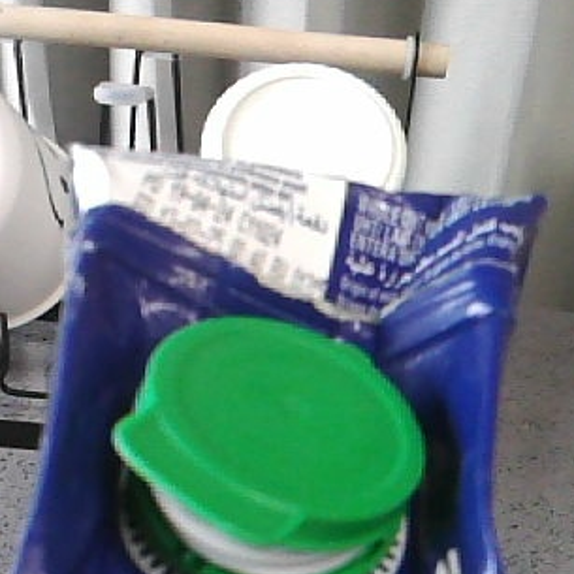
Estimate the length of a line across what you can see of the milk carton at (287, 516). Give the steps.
Physical size ≈ 4.5 cm
Edges: (32, 510), (493, 522)
Apparent size = sqrt((493 - 32)^2 + (522 - 510)^2) = 461 px
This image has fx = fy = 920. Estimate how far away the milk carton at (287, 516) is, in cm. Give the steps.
Distance from the camera = focal length * physical size / apparent size = 920 * 4.5 / 461 = 9.0 cm
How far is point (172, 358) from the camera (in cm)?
9.6
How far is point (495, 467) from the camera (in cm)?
43.8
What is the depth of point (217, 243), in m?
0.117
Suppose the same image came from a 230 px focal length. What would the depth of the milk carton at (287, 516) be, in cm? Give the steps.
Distance from the camera = focal length * physical size / apparent size = 230 * 4.5 / 461 = 2.2 cm
